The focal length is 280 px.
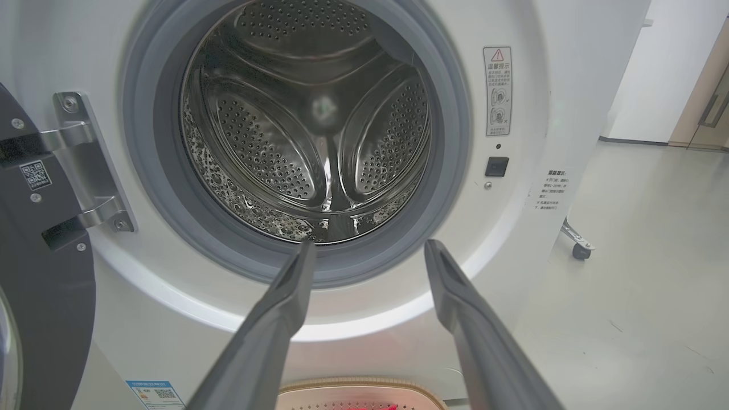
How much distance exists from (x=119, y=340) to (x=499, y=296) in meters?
0.523

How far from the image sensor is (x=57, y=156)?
22.8 cm

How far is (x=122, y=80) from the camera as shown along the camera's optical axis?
0.230 metres

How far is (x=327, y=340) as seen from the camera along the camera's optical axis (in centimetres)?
40.2

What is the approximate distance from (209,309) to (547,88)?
45.9cm

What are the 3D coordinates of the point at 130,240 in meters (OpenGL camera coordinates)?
(-0.266, -0.024, -0.306)

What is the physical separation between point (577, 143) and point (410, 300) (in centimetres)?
27.1

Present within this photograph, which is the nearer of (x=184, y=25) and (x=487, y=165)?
(x=184, y=25)

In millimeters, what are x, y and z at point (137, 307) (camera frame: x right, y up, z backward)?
(-289, -112, -341)

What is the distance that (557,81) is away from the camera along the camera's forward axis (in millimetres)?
251

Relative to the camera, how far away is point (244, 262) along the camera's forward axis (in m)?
0.346

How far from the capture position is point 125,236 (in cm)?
30.2

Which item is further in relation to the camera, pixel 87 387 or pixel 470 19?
pixel 87 387

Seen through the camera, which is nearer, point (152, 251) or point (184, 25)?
point (184, 25)

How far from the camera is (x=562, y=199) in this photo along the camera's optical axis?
1.023 feet

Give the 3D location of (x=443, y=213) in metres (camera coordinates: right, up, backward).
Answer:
(0.094, 0.007, -0.328)

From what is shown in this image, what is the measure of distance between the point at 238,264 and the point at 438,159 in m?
0.271

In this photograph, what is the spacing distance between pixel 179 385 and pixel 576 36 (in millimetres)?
653

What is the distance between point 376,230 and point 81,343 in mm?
319

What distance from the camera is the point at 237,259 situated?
343 mm

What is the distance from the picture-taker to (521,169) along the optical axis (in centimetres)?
29.6
